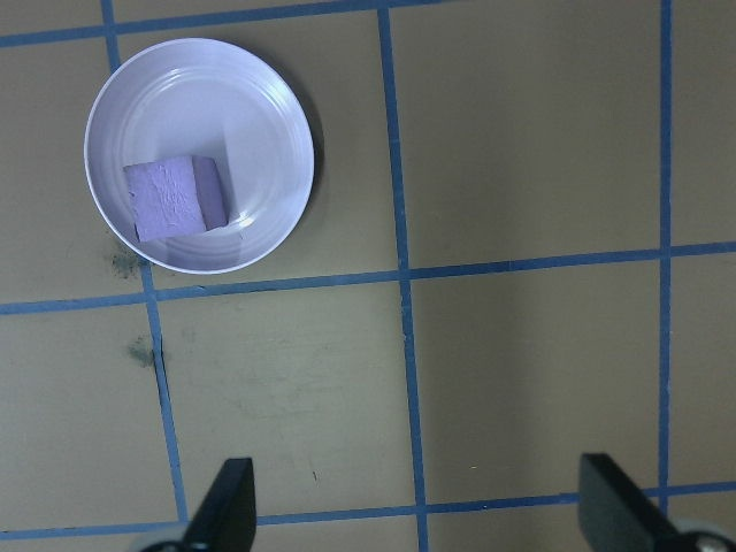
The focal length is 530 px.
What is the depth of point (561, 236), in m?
0.483
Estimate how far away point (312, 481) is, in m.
0.525
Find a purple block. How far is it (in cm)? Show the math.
Position in the image: (175, 192)
Opposite edges: (133, 205), (220, 189)
Size in pixels = sqrt((220 - 133)**2 + (205 - 189)**2) = 88 px
Actual size ~ 7.2 cm
Depth = focal length * actual size / size in pixels = 530 * 7.2 / 88 = 43.4 cm
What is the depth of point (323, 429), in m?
0.516
